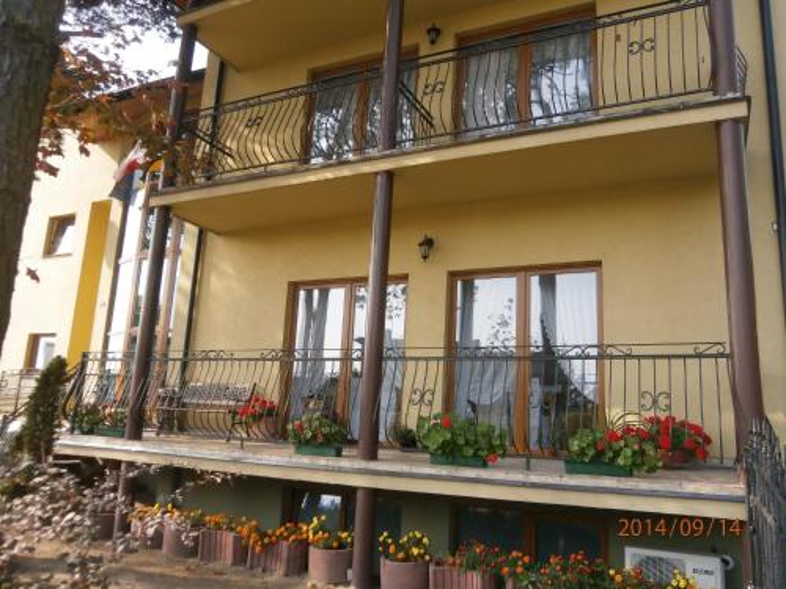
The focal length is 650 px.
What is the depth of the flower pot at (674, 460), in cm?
580.9
